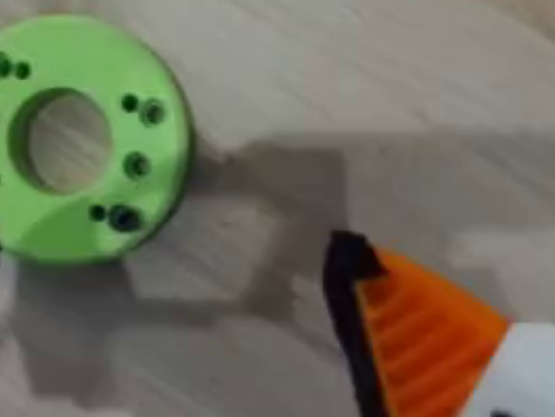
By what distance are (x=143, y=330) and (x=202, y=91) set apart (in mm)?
91

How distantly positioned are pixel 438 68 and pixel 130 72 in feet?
0.356

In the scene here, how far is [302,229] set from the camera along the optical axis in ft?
0.930

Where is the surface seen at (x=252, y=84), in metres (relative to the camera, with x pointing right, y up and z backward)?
(-0.010, 0.045, -0.279)

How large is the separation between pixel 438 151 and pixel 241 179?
0.070m

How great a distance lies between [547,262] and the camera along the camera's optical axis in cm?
28.8

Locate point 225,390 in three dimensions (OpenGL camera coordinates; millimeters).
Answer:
(-20, -68, -285)

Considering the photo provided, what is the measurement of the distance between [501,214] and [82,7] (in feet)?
0.550

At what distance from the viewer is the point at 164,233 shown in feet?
0.921

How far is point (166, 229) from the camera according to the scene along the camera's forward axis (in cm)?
28.1

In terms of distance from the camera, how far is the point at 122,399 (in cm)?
28.3

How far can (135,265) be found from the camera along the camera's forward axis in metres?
0.281

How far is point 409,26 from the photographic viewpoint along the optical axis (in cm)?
28.1

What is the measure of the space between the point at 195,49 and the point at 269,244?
0.076m

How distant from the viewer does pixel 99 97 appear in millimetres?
258

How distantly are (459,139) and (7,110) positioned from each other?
159 mm

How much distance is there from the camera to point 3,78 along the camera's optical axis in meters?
0.261

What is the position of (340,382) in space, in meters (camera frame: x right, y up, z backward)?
(0.022, -0.063, -0.287)
